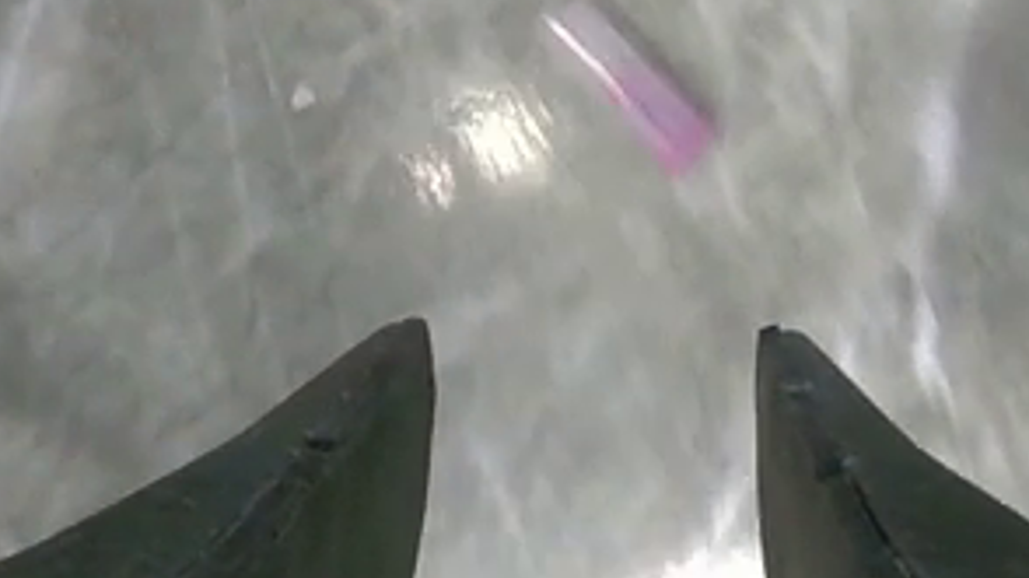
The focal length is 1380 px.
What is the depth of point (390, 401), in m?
0.124
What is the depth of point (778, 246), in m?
0.274
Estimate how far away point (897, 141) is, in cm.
26.7
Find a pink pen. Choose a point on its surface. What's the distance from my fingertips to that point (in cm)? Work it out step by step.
Where the fingertips would meet: pixel (585, 360), depth ≈ 14.9 cm
Pink pen: pixel (666, 117), depth ≈ 27.3 cm
Forward = object depth − fingertip depth = 27.3 − 14.9 = 12.4 cm
Right of the fingertips ≈ 1.2 cm
Down from the fingertips ≈ -3.3 cm
Total distance = √(forward² + right² + down²) = √(12.4² + 1.2² + (-3.3)²) = 12.9 cm
